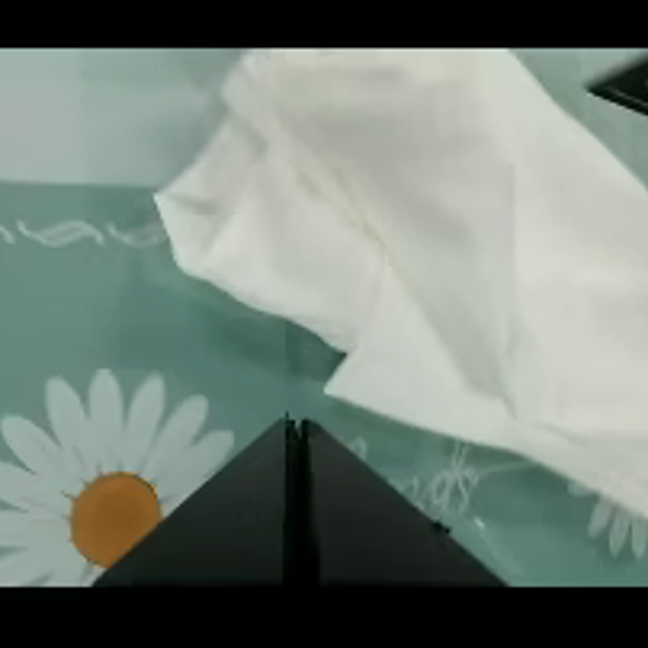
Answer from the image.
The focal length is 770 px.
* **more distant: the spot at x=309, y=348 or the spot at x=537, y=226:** the spot at x=537, y=226
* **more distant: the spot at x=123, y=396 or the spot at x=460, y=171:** the spot at x=460, y=171
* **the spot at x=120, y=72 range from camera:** 12.4 in
